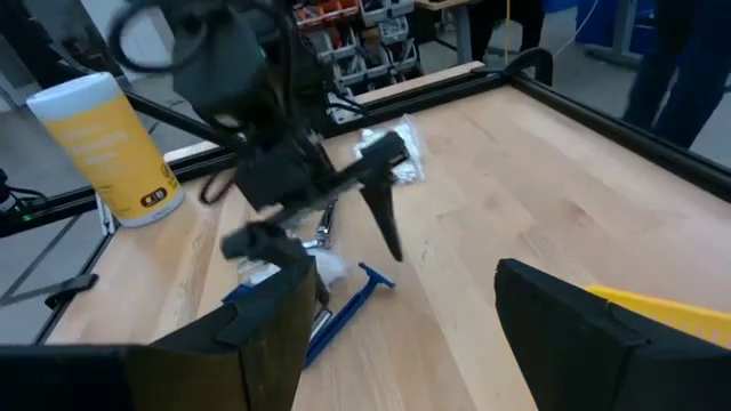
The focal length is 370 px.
(1) Determine if the end effector, advanced 0.3 m along its pointing direction, would still be short of the blue-handled stick near (331, 329). (yes/no)
Solution: No.
(2) distance from camera to the yellow compartmented bin near (704, 323)?
Solution: ~0.219 m.
(3) Need the left-right offset of the yellow compartmented bin near (704, 323) wrt the fingertips.
Solution: Right: 0.191 m.
(4) Should the TCP slide left or right to align with the blue-handled stick near (331, 329)?
Solution: Left.
